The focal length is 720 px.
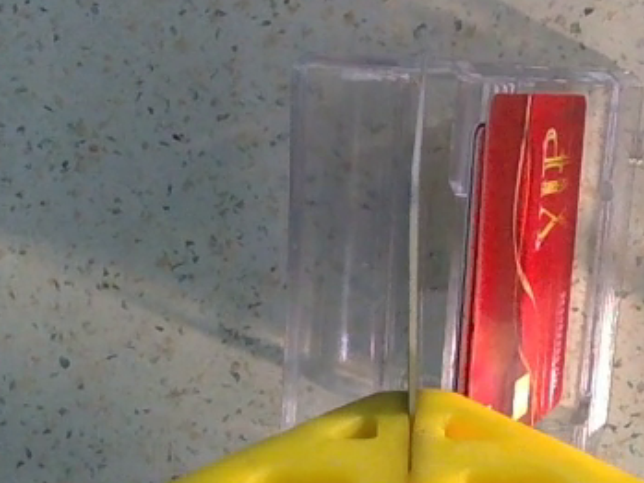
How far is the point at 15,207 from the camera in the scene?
0.22 meters

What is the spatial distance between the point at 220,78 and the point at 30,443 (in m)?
0.13

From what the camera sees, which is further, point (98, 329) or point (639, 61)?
point (98, 329)

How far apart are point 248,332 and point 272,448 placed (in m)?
0.14

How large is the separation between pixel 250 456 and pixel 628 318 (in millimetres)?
155

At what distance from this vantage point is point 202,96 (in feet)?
0.67

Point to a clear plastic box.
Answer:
(355,227)

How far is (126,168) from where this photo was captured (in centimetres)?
21.1

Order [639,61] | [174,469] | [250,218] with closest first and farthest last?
[639,61]
[250,218]
[174,469]

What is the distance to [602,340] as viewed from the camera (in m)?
0.20

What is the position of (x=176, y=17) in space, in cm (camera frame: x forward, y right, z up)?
(19.9, -4.0, 6.2)

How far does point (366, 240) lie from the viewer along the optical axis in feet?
0.67

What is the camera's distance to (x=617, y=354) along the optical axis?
0.664 feet

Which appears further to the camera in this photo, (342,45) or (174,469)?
(174,469)

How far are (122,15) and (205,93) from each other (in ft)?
0.10

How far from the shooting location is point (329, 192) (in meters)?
0.20

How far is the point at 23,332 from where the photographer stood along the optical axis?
22.7cm

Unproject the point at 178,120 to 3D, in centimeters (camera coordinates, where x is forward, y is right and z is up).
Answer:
(20.5, -4.0, 3.4)
